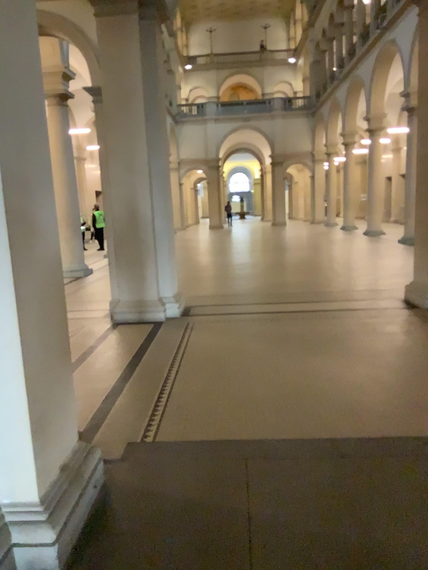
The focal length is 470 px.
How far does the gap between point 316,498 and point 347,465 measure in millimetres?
382

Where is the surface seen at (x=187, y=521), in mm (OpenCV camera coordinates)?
(-127, 1192, 2289)

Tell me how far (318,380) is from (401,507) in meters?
1.67

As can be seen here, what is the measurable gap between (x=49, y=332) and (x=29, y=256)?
42 centimetres

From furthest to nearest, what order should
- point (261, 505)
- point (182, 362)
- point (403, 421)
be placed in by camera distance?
point (182, 362)
point (403, 421)
point (261, 505)

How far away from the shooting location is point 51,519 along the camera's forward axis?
2.09 meters

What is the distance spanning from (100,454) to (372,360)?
2.66 meters

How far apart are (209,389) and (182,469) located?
115 cm

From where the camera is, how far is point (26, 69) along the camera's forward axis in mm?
1989

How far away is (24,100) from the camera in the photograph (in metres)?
1.96

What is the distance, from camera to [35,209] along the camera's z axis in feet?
6.76

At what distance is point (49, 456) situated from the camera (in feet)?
7.07

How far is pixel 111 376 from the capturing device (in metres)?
4.23

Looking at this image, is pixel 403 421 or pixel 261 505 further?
pixel 403 421

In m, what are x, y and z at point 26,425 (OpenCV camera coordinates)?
(-0.80, 0.63, 2.01)

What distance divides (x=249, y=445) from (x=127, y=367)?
1.84 m

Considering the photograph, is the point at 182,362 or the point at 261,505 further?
the point at 182,362

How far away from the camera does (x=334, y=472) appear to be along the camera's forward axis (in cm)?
264

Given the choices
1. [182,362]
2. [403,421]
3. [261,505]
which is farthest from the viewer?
[182,362]

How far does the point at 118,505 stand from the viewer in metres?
2.44

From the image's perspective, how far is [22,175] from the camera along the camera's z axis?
1.94 meters

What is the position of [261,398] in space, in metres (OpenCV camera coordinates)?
(0.37, 0.94, 3.65)
